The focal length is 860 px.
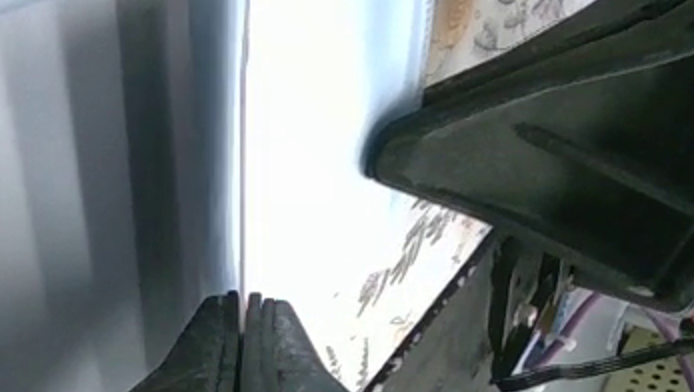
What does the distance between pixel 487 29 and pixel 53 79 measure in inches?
8.25

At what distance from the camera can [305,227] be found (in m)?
0.198

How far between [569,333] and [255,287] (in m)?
0.350

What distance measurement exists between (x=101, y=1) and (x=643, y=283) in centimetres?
14.8

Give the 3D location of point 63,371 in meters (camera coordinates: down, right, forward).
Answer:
(0.029, -0.046, 0.135)

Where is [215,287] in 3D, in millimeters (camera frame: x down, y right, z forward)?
(18, -27, 171)

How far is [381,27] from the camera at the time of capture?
0.617ft

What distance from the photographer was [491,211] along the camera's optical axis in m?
0.213

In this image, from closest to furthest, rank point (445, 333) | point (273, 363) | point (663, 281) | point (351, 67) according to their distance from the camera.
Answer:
point (273, 363) < point (351, 67) < point (663, 281) < point (445, 333)

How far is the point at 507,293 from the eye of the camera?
15.26 inches

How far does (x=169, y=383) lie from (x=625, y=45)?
14.3 centimetres

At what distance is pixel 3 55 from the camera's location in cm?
11.1

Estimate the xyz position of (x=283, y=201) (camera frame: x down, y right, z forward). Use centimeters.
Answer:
(0.1, -1.4, 18.4)

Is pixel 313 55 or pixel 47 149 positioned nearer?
pixel 47 149

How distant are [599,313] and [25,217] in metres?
0.484

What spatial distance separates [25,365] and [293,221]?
7.7 cm

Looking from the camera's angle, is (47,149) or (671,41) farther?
(671,41)

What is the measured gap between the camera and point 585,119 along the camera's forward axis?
0.207 metres

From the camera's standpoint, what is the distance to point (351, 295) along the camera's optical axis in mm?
258

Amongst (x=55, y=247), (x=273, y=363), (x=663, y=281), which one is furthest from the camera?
(x=663, y=281)

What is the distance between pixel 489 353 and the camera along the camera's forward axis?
1.336 feet

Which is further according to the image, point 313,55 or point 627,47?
point 627,47

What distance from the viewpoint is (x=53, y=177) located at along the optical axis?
125mm
